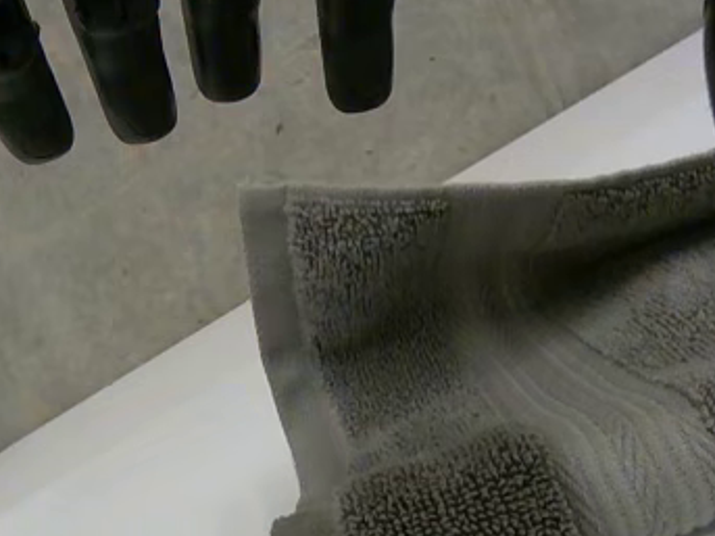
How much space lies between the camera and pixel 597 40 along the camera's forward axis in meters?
0.680

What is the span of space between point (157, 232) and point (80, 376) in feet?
0.421

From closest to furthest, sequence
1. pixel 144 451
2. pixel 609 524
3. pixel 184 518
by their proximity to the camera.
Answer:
pixel 609 524, pixel 184 518, pixel 144 451

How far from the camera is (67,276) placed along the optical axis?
0.625 meters

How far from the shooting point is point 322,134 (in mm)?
647

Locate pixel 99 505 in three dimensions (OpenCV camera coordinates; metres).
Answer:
(-0.134, 0.124, 0.419)

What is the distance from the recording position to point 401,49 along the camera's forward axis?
64.9cm

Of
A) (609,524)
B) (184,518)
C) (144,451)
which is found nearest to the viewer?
(609,524)

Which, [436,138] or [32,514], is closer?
[32,514]

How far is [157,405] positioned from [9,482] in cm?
12.3

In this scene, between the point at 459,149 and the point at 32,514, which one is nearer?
the point at 32,514

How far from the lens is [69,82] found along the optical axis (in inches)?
23.70

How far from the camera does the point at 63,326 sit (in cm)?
63.0

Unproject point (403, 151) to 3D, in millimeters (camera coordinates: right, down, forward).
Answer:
(37, -91, 663)

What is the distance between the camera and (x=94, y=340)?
0.637 m

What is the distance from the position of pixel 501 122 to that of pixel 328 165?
0.146 metres

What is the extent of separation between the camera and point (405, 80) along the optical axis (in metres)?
0.653

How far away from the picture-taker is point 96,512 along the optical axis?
411 millimetres

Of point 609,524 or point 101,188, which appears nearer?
point 609,524

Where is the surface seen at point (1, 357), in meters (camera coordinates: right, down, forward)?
(-0.271, 0.069, 0.625)

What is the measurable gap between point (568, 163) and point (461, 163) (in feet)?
0.402

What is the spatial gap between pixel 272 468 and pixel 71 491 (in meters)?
0.170

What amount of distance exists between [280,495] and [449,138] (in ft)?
1.338
